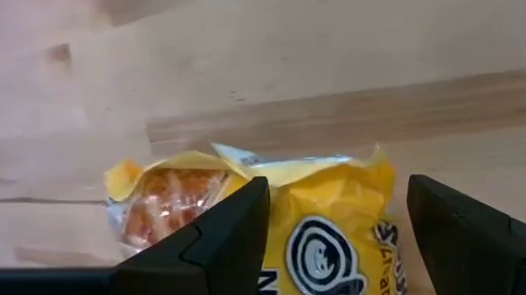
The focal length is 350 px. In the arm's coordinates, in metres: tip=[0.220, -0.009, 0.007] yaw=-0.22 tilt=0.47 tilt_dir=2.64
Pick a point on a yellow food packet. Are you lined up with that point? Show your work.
Yellow food packet: at (332, 285)
Where the gripper would land: (346, 195)
Offset right in the image ~ 0.004 m
Offset up in the image ~ -0.019 m
Image right, in the arm's axes = (cos(yaw), sin(yaw)) = (cos(-0.22), sin(-0.22)) = (0.976, -0.218)
Image up, in the arm's axes = (-sin(yaw), cos(yaw)) = (0.218, 0.976)
Move = offset right * image right + offset up * image up = 0.004 * (0.976, -0.218) + (-0.019) * (0.218, 0.976) = (0.000, -0.019) m
Target = tip + move = (0.220, -0.009) + (0.000, -0.019) = (0.220, -0.028) m
Length of the move = sqrt(0.000**2 + (-0.019)**2) = 0.019 m
Lined up (within 0.02 m)? 0.019 < 0.02, so yes
